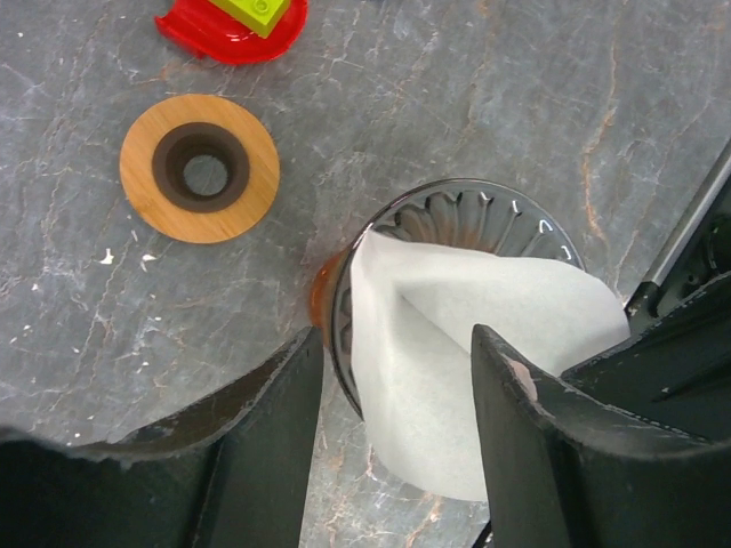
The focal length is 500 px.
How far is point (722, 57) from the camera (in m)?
0.486
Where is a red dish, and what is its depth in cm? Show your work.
Location: (197, 25)
Edge pixels: (160, 32), (299, 32)
Size in the image = 299 - 160 = 139 px
Actual size ~ 9.2 cm
Depth = focal length * actual size / size in the image = 500 * 9.2 / 139 = 33.1 cm
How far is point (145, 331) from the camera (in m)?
0.336
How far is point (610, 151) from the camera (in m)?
0.445
